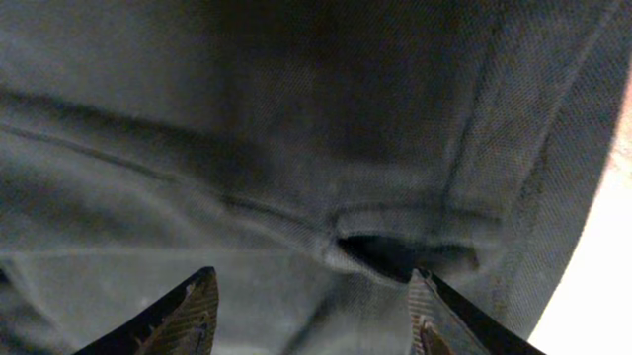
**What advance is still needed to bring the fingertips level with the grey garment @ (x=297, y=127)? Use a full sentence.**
Depth-wise, along the approach, the grey garment @ (x=297, y=127) lies in front of the fingers by 3.2 centimetres.

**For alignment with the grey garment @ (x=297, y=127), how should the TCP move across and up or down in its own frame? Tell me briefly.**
Go 0.5 centimetres left and 4.1 centimetres up.

